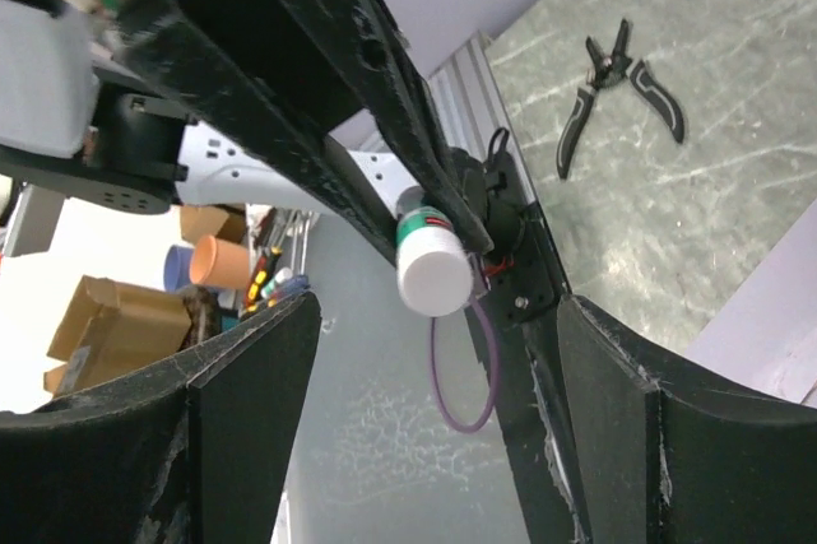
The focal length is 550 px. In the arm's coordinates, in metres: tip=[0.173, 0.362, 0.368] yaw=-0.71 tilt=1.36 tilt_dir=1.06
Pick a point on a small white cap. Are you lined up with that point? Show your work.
Small white cap: at (432, 263)
Spot straight below the gripper: (793, 412)
Gap right in the picture ≈ -0.003 m
Gap up in the picture ≈ 0.012 m
Picture right, in the arm's axes = (cos(yaw), sin(yaw)) = (cos(-0.71), sin(-0.71)) = (0.758, -0.652)
Picture up, in the arm's axes = (-sin(yaw), cos(yaw)) = (0.652, 0.758)
Move = gap right × picture right + gap up × picture up = -0.003 × (0.758, -0.652) + 0.012 × (0.652, 0.758) = (0.006, 0.011) m
Goal = tip + move = (0.173, 0.362) + (0.006, 0.011) = (0.179, 0.373) m
Distance to move = √(0.006² + 0.011²) = 0.013 m
Lined up (within 0.02 m)? 0.013 < 0.02, so yes
